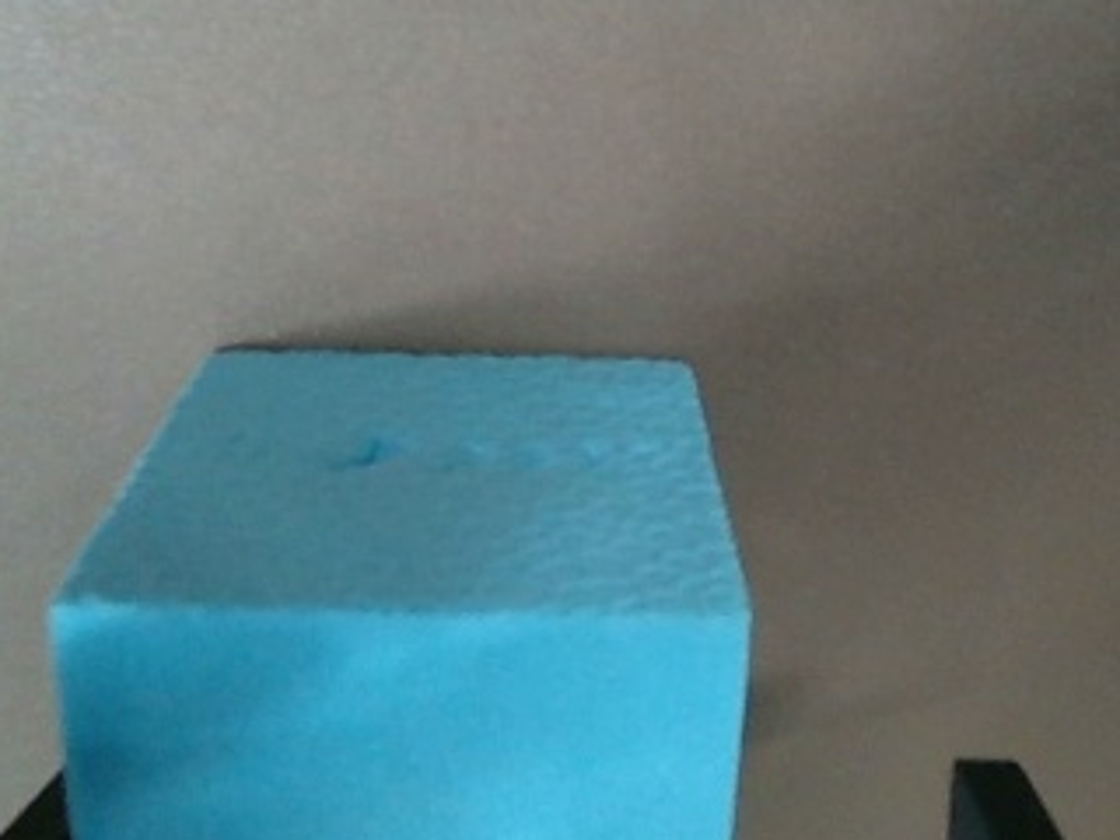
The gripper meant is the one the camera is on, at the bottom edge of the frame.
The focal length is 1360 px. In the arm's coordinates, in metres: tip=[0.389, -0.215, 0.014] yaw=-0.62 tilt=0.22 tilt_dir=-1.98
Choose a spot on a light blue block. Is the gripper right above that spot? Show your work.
Light blue block: pixel (404, 614)
Spot straight below the gripper: (552, 828)
Gap right in the picture ≈ -0.010 m
Gap up in the picture ≈ 0.052 m
Picture right, in the arm's axes = (cos(yaw), sin(yaw)) = (cos(-0.62), sin(-0.62)) = (0.814, -0.581)
Picture up, in the arm's axes = (-sin(yaw), cos(yaw)) = (0.581, 0.814)
Move = gap right × picture right + gap up × picture up = -0.010 × (0.814, -0.581) + 0.052 × (0.581, 0.814) = (0.022, 0.048) m
Target = tip + move = (0.389, -0.215) + (0.022, 0.048) = (0.411, -0.167) m
Distance to move = √(0.022² + 0.048²) = 0.053 m
Lined up (within 0.02 m)? 0.053 ≥ 0.02, so no
